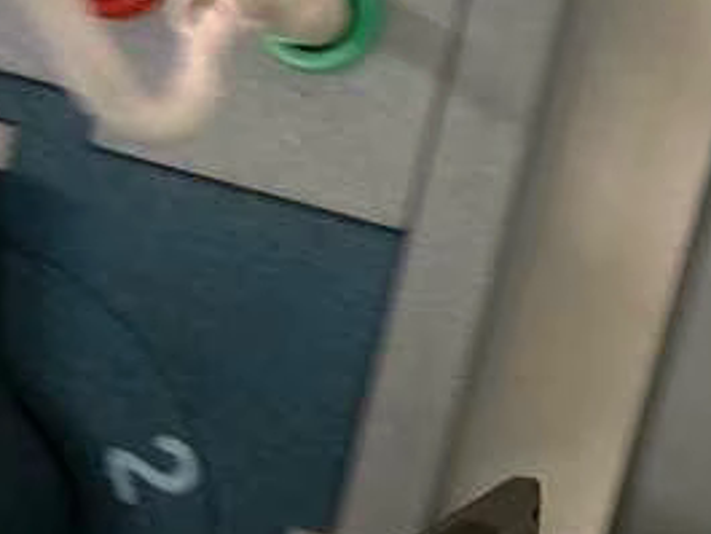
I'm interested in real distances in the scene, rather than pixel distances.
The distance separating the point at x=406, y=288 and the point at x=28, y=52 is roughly 47 millimeters.
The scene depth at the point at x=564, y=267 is 208 millimeters.
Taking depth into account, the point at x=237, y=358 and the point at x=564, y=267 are 94 millimeters apart.
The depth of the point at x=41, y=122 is 132 millimeters.
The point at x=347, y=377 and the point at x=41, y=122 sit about 42 millimeters from each other.
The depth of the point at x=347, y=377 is 128 millimeters.
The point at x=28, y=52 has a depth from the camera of 132 millimeters.
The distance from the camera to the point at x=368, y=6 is 123 millimeters.
